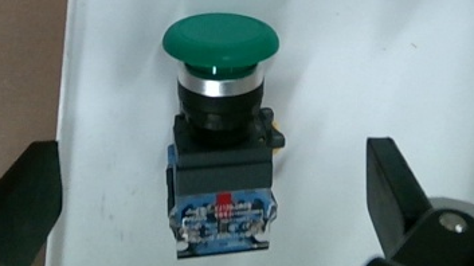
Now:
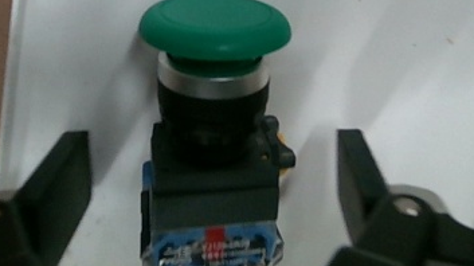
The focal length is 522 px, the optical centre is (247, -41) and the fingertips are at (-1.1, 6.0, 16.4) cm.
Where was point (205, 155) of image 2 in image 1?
[215, 139]
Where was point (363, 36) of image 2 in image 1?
[341, 43]
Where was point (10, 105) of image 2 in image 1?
[64, 102]
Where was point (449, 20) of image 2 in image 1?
[412, 29]
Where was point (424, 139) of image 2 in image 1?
[395, 124]
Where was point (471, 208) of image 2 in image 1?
[439, 177]
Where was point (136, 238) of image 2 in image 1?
[164, 203]
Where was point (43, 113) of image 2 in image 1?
[91, 108]
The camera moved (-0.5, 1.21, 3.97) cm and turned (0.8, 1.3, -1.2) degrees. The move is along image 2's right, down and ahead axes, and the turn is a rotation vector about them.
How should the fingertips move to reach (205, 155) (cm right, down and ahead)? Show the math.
Same point in image 1: (215, 139)
Lens distortion: small
Corrected for the turn = (215, 139) rotated by (-0.8, -1.3, 1.2) degrees = (199, 147)
Disparity in y = 147 - 155 = -8 px, too small to triangulate
Depth ≈ 12.9 cm
Right of the camera = (x - centre x) × depth / focal length = (205 - 247) × 12.9 / 522 = -1.0 cm
Down from the camera = (y - centre y) × depth / focal length = (155 - (-41)) × 12.9 / 522 = 4.8 cm
From the fingertips = (right, down, depth) - fingertips = (-1.0, 4.8, 12.9) - (-1.1, 6.0, 16.4) = (0.1, -1.2, -3.5) cm
Between the fingers? maybe
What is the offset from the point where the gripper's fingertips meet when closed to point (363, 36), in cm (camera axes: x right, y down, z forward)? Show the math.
Same point in image 1: (341, 43)
Lens distortion: small
Corrected for the turn = (341, 43) rotated by (-0.8, -1.3, 1.2) degrees = (327, 52)
Disparity in x = 327 - 363 = -36 px
Pixels from centre = 327 - 247 = 80 px
Depth = (focal length × move right - pixels from centre × move ahead) / disparity = (522 × (-0.5) - 80 × 3.97) / (-36) = (-261 - 317.6) / (-36) = -578.6 / (-36) = 16.1 cm
Right of the camera = (x - centre x) × depth / focal length = (363 - 247) × 16.1 / 522 = 3.6 cm
Down from the camera = (y - centre y) × depth / focal length = (36 - (-41)) × 16.1 / 522 = 2.4 cm
From the fingertips = (right, down, depth) - fingertips = (3.6, 2.4, 16.1) - (-1.1, 6.0, 16.4) = (4.7, -3.6, -0.3) cm
Between the fingers? no
